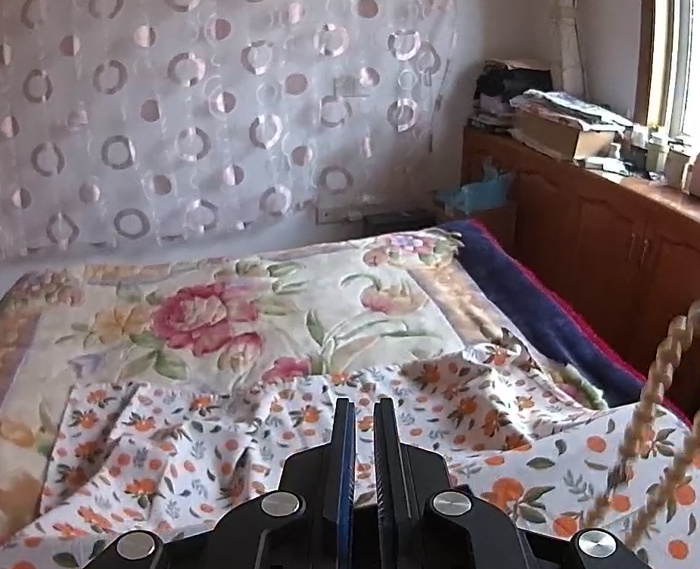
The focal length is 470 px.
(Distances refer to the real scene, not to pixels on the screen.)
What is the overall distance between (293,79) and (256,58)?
184 millimetres

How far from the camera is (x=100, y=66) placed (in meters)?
1.537

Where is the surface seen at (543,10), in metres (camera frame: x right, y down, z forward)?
(0.923, -1.335, 1.833)

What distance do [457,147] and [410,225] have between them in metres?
0.464

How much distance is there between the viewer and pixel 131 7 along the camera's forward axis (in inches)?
57.81

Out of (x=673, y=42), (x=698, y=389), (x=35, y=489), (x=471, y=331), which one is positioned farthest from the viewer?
(x=673, y=42)

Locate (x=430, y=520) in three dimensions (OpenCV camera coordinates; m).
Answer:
(0.014, 0.042, 0.074)

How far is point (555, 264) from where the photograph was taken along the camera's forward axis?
1.737m

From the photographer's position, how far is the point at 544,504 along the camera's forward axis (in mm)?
330

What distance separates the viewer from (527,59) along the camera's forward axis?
203.3cm

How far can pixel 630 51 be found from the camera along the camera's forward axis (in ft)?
5.052

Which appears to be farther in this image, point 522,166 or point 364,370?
point 522,166

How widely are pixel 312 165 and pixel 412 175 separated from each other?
18.91 inches

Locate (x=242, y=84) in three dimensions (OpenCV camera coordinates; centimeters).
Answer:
(-45.0, -83.2, 177.7)

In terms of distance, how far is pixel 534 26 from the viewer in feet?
6.388

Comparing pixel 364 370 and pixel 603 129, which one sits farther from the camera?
pixel 603 129

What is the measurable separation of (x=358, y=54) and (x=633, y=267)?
1.401 metres

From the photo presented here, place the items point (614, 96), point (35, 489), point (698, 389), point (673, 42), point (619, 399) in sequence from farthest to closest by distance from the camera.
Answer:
point (614, 96)
point (673, 42)
point (698, 389)
point (619, 399)
point (35, 489)

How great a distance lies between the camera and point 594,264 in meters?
1.530

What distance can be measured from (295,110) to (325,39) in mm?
339

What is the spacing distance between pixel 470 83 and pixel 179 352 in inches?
72.53

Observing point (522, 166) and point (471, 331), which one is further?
point (522, 166)

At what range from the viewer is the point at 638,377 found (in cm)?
84.9
